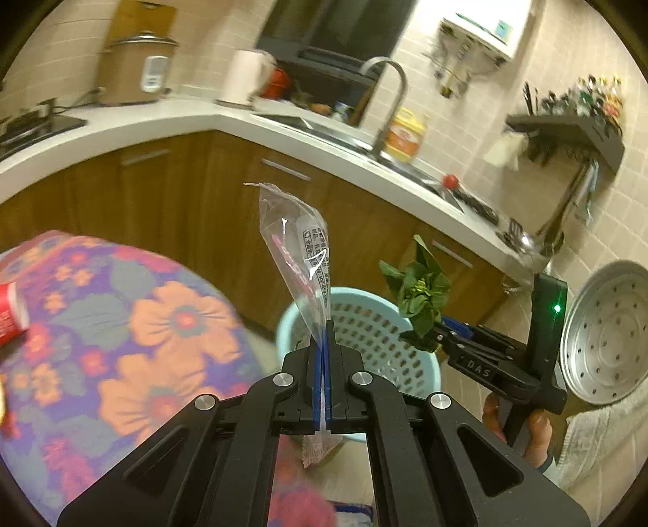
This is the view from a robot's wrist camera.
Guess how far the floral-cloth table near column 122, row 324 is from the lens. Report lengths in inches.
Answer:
Around 7.0 in
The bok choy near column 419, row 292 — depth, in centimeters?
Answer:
Around 21.6 cm
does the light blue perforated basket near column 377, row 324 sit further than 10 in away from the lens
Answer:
Yep
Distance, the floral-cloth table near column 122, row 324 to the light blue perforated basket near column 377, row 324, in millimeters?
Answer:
Around 417 mm
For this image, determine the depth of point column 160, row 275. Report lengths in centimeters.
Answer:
Around 24.1 cm
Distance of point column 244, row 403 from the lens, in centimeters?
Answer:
Around 6.5 cm
